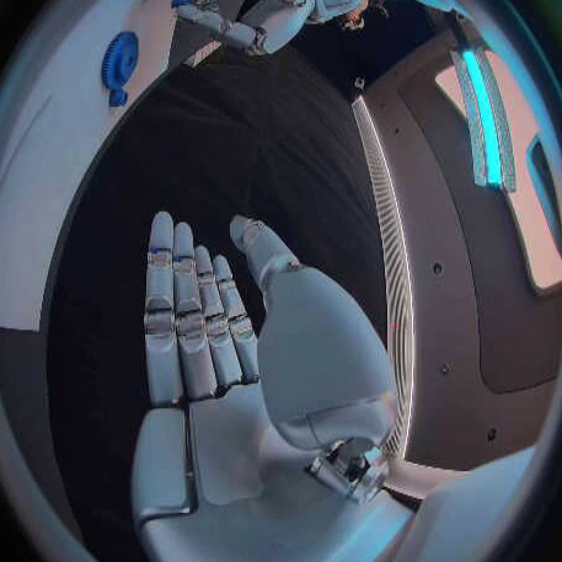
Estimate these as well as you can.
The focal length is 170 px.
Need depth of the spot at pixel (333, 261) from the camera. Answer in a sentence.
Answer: The image puts the spot at pixel (333, 261) at a depth of 101.0 cm.
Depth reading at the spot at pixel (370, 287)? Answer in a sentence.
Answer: From where the picture was taken, the spot at pixel (370, 287) is about 127.0 cm away.
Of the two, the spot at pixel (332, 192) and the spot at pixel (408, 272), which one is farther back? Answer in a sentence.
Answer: Of the pair the spot at pixel (332, 192) and the spot at pixel (408, 272), the one farther out is the spot at pixel (408, 272).
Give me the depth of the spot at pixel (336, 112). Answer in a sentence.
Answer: The range from the camera to the spot at pixel (336, 112) is 158.3 cm.
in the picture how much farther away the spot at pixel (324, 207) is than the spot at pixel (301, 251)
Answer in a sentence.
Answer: The additional distance from the camera to the spot at pixel (324, 207), beyond the spot at pixel (301, 251), is 18.7 cm.
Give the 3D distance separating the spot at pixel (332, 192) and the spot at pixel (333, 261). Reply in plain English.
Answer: Straight-line distance, the spot at pixel (332, 192) to the spot at pixel (333, 261): 44.8 cm.
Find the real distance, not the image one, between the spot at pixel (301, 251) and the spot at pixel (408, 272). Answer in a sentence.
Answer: In the real scene, the spot at pixel (301, 251) and the spot at pixel (408, 272) are separated by 129.8 cm, point to point.
